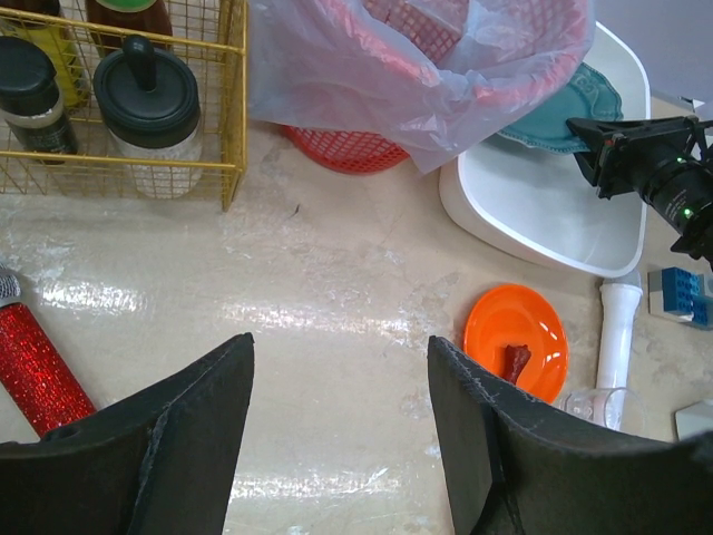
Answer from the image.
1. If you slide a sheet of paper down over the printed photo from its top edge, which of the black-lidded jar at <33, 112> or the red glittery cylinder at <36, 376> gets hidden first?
the black-lidded jar
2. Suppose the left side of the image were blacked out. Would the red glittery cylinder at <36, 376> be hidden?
yes
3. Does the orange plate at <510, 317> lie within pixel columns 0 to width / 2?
no
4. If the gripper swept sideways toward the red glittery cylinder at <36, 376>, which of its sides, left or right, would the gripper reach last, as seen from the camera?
left
